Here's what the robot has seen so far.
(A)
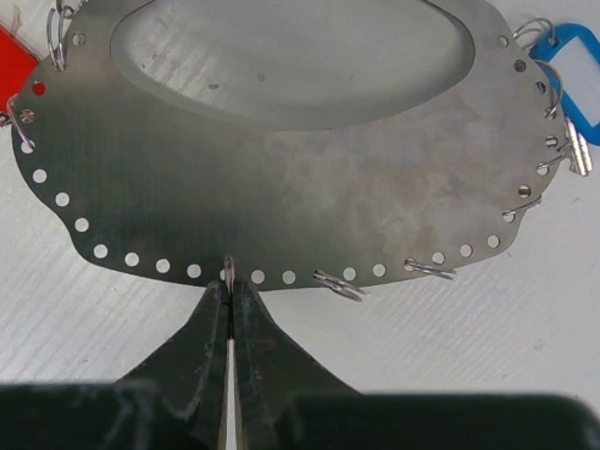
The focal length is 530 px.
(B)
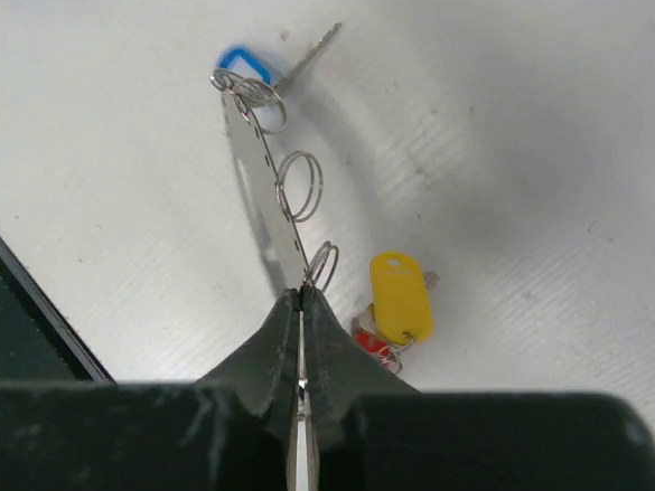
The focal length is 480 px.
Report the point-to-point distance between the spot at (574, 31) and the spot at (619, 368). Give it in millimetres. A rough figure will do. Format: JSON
{"value_mm": 157}
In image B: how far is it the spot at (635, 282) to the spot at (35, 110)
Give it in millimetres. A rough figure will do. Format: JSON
{"value_mm": 353}
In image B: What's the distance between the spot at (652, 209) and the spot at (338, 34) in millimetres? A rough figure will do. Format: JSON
{"value_mm": 167}
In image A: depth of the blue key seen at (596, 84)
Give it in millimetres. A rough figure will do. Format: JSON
{"value_mm": 201}
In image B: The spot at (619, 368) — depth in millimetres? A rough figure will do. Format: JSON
{"value_mm": 235}
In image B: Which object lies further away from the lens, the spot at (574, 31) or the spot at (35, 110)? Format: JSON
{"value": "spot at (35, 110)"}
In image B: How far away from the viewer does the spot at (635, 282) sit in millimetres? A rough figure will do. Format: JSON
{"value_mm": 227}
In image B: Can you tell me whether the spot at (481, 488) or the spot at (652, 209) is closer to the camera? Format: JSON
{"value": "spot at (481, 488)"}
